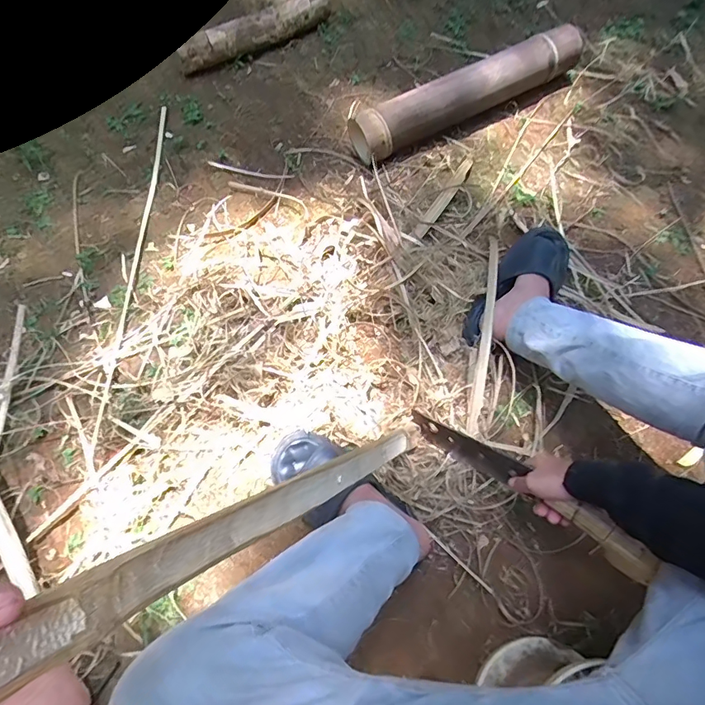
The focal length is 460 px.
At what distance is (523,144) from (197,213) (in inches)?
29.63

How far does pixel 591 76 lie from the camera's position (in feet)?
3.94

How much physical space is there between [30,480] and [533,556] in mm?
808

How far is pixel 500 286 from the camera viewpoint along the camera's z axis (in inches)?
31.45

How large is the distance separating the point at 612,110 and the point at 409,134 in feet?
1.84

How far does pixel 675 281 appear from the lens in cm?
88.1

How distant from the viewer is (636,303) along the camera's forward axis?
0.87m

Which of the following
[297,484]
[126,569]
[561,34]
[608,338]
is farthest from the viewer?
[561,34]

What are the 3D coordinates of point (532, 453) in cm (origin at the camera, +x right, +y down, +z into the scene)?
(29.2, 16.4, 75.5)

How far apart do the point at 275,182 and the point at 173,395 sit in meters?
0.53

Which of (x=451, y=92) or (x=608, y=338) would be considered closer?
(x=608, y=338)

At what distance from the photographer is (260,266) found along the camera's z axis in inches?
35.82

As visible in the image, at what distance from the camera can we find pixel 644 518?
0.48 m

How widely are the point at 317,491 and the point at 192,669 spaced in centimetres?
17.7

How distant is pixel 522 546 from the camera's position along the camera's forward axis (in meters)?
0.71

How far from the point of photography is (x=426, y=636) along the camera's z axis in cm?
66.9

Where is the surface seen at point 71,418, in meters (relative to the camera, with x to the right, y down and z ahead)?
(-0.479, 0.113, 0.792)

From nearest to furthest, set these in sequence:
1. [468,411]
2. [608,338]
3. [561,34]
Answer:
[608,338] → [468,411] → [561,34]

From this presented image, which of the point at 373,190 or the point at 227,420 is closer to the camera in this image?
the point at 227,420

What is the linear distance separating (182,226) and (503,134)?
0.77 metres

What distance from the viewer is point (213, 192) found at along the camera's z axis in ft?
3.38

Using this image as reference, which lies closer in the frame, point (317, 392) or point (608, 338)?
point (608, 338)

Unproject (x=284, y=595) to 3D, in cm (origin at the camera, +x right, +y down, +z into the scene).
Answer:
(-6.3, 22.5, 42.9)
